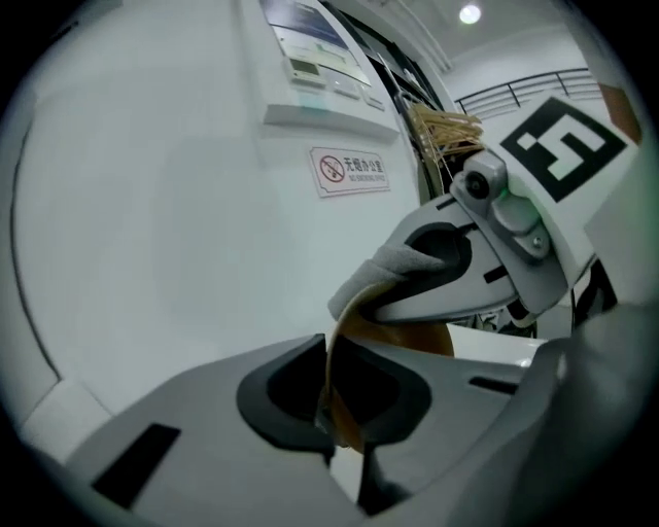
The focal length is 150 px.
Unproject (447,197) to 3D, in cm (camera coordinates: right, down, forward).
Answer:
(9.4, -5.1, 10.0)

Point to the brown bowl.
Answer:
(402,335)

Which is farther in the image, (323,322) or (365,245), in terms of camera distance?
(365,245)

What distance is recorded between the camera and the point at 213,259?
205 mm

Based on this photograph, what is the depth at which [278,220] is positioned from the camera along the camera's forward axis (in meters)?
0.260

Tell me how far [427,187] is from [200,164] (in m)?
0.601

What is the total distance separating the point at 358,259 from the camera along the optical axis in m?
0.350

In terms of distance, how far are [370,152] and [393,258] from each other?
0.428 m

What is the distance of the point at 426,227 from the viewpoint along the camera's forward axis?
0.104m

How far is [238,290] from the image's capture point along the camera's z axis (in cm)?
22.5

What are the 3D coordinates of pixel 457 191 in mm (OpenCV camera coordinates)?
(94, -51, 88)

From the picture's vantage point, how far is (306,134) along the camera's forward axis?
11.11 inches

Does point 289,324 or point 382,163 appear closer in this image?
point 289,324

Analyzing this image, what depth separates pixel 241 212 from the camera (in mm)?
227

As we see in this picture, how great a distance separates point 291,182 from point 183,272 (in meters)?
0.237

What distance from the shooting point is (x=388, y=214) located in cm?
41.2

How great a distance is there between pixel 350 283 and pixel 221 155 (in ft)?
0.949

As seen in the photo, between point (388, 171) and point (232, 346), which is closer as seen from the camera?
point (232, 346)
